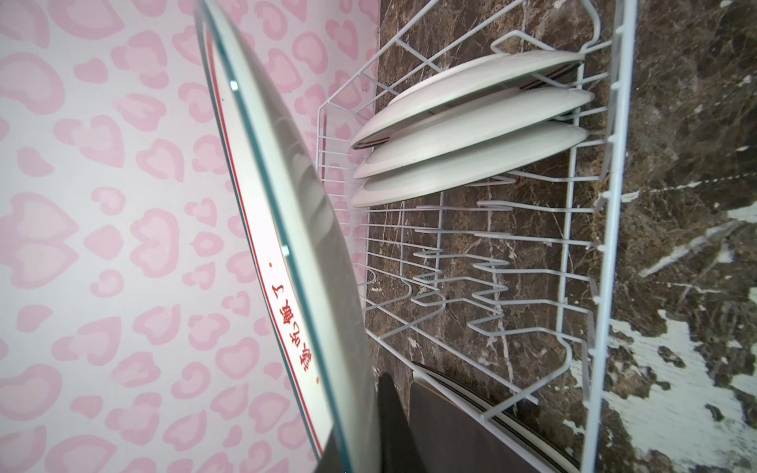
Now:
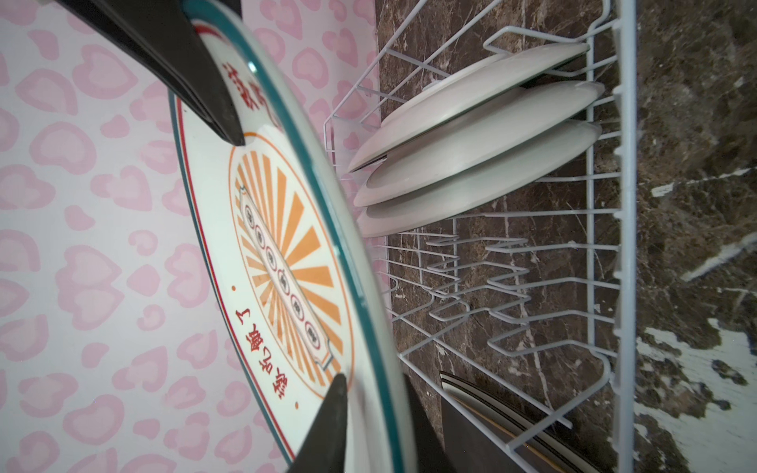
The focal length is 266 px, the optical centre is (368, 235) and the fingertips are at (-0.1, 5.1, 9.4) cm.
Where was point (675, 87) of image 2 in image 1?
[647, 108]
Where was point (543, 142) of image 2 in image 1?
[536, 134]
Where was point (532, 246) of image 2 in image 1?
[512, 236]
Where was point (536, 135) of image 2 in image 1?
[536, 123]
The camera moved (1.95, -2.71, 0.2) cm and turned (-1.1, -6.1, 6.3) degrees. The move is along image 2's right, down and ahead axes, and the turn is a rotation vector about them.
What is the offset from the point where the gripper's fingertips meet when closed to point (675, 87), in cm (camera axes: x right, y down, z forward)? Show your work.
In image 1: (647, 108)
Lens distortion: small
With the camera's turn undone = (647, 108) rotated by (1.1, 6.1, -6.3) degrees = (699, 49)
Disparity in y = 49 - 87 = -38 px
Pixels from centre = 49 - 235 = -186 px
Depth = (focal length × move down - pixels from centre × move ahead) / disparity = (266 × (-2.71) - (-186) × 0.2) / (-38) = (-720.86 - (-37.2)) / (-38) = -683.66 / (-38) = 18.0 cm
Right of the camera ≈ 20.9 cm
Down from the camera ≈ -9.4 cm
Offset = (right, down, depth) - fingertips = (20.9, -9.4, 18.0) - (-0.1, 5.1, 9.4) = (21.0, -14.5, 8.6) cm
Would closing now pinch that exact spot? no
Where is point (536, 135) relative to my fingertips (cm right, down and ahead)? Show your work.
In image 1: (536, 123)
Lens distortion: small
With the camera's turn undone = (536, 123) rotated by (1.1, 6.1, -6.3) degrees = (565, 87)
Disparity in y = 87 - 135 = -48 px
Pixels from centre = 87 - 235 = -148 px
Depth = (focal length × move down - pixels from centre × move ahead) / disparity = (266 × (-2.71) - (-148) × 0.2) / (-48) = (-720.86 - (-29.6)) / (-48) = -691.26 / (-48) = 14.4 cm
Right of the camera ≈ 9.1 cm
Down from the camera ≈ -5.1 cm
Offset = (right, down, depth) - fingertips = (9.1, -5.1, 14.4) - (-0.1, 5.1, 9.4) = (9.2, -10.2, 5.0) cm
Would closing now pinch that exact spot? no
